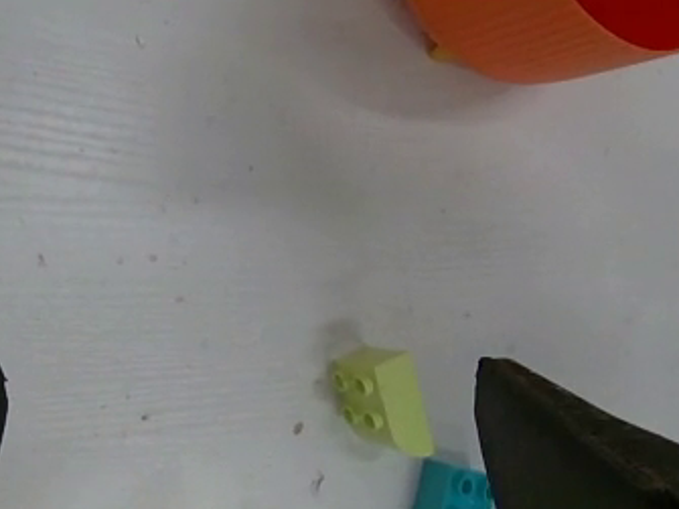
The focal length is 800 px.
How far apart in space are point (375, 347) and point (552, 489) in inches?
10.08

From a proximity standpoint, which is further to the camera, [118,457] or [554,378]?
[554,378]

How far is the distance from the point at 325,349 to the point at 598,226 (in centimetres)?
18.8

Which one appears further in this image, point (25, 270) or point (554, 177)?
point (554, 177)

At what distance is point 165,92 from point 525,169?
7.81 inches

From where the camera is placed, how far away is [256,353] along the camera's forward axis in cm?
33.3

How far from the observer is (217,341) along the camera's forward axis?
323 mm

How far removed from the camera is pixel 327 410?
35.2cm

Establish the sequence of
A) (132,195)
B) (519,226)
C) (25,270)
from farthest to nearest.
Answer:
(519,226) → (132,195) → (25,270)

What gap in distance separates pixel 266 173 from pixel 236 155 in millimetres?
16

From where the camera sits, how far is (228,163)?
0.329 meters

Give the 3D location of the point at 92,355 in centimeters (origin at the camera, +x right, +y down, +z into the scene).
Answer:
(-9.5, 3.9, 29.4)

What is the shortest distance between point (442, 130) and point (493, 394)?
10.48 inches

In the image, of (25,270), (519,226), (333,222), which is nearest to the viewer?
(25,270)

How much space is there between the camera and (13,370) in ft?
0.913

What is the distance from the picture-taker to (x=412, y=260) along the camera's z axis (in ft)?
1.247

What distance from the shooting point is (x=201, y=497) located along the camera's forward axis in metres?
0.317

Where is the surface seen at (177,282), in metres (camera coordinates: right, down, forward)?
(-0.065, 0.012, 0.315)

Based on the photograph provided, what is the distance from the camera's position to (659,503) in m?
0.081

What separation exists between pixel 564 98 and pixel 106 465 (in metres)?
0.303

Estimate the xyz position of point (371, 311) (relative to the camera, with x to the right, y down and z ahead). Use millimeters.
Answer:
(14, 26, 367)

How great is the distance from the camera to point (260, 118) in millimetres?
338

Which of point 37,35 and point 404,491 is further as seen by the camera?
point 404,491
